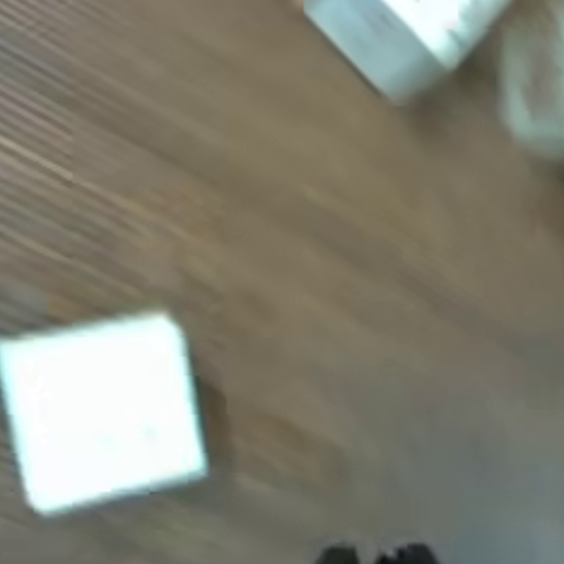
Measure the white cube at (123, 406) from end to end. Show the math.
Real size ~ 3.2 cm
Opposite edges: (10, 431), (194, 391)
Size in the image = sqrt((194 - 10)**2 + (431 - 391)**2) = 188 px
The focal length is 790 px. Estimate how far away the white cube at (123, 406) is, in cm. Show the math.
Depth = focal length * real size / size in the image = 790 * 3.2 / 188 = 13.4 cm
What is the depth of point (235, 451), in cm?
17.8
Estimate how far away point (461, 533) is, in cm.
20.2
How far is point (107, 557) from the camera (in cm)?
16.6
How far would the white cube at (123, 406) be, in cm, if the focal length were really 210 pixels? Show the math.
Depth = focal length * real size / size in the image = 210 * 3.2 / 188 = 3.6 cm
